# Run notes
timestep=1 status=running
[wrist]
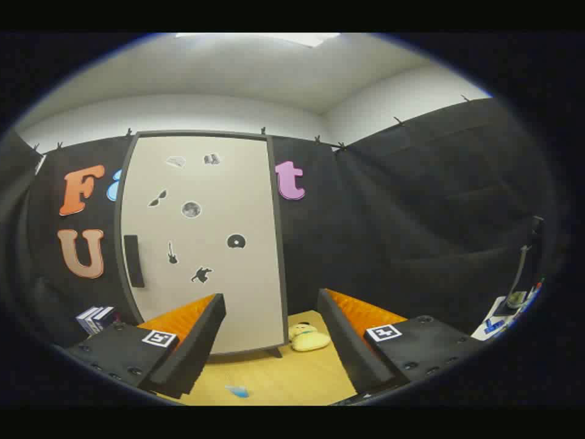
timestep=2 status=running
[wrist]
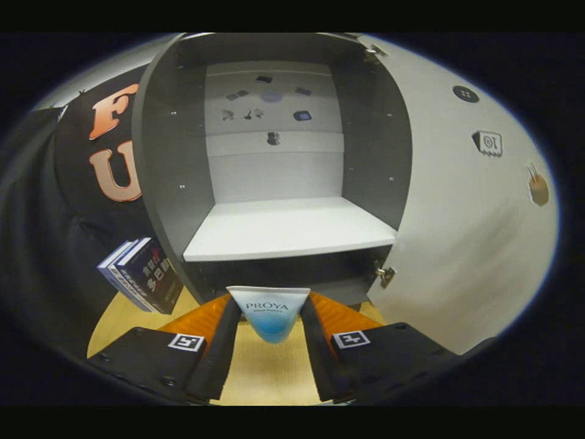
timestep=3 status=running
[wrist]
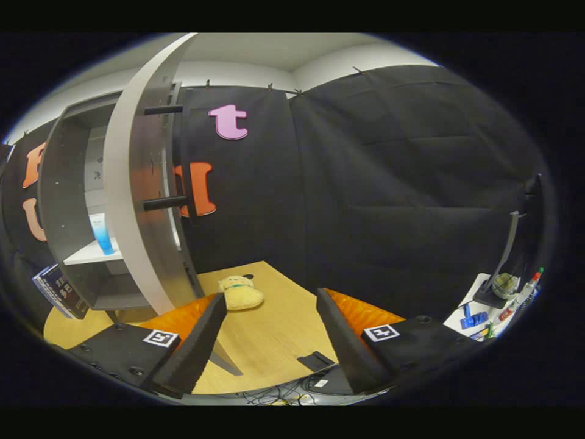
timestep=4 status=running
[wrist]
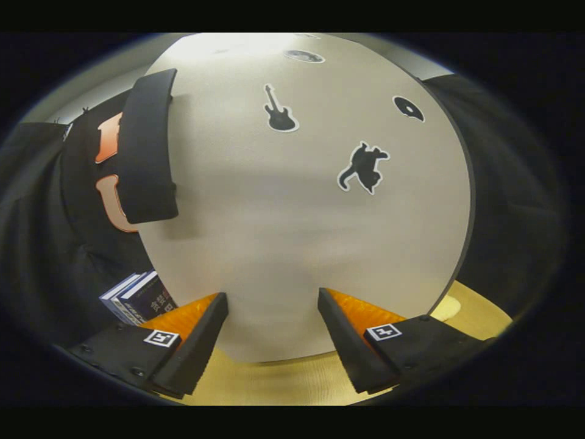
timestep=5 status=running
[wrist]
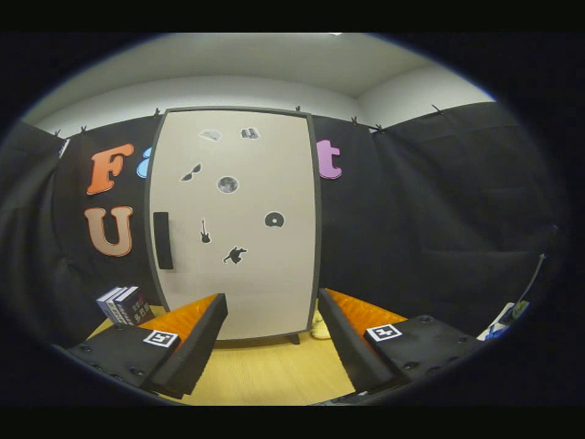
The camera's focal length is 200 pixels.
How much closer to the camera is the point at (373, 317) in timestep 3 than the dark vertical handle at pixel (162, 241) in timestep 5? 6.1 inches
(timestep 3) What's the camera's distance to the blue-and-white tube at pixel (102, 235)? 13.0 inches
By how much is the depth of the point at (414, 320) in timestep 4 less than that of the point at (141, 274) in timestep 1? 8.7 inches
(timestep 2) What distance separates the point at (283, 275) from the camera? 21.9 inches
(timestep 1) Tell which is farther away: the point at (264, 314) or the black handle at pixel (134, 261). The point at (264, 314)
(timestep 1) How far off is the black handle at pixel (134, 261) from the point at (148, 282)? 2.5 inches
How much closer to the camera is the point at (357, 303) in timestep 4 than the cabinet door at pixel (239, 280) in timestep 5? 7.2 inches
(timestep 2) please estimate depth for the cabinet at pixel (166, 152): 9.7 inches
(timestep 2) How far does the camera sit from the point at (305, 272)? 22.3 inches
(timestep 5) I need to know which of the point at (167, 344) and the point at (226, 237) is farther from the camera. The point at (226, 237)
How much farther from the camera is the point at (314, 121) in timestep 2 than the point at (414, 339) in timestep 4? 17.1 inches
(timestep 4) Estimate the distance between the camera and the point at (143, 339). 2.2 inches
